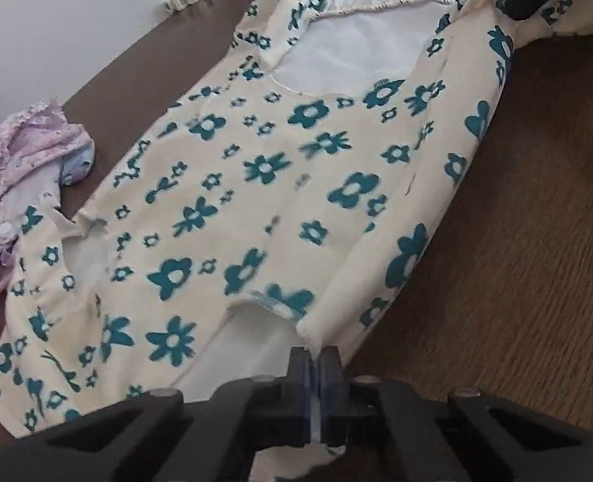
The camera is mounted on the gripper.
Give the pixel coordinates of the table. [561, 267]
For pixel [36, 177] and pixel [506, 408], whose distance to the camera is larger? Pixel [36, 177].
